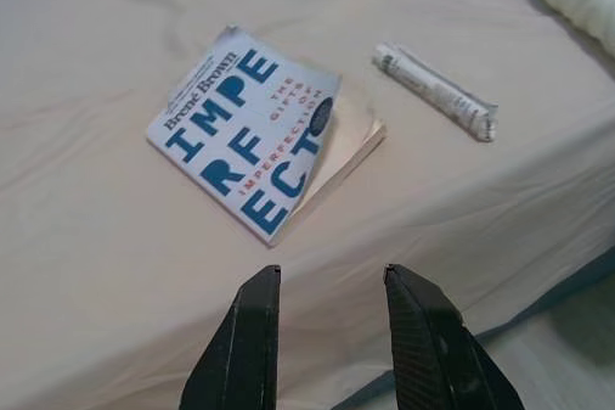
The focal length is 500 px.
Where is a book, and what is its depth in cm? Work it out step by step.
Pixel: (253, 124)
Edge pixels: (207, 193), (316, 69)
Size in the image = √((316 − 207)² + (193 − 69)²) = 165 px
Real size ≈ 14.8 cm
Distance from the camera = focal length × real size / size in the image = 500 × 14.8 / 165 = 44.8 cm
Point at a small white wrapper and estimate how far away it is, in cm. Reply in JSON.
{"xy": [469, 112], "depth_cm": 42.1}
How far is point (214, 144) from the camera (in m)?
0.448
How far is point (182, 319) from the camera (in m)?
0.385
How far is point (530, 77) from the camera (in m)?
0.430
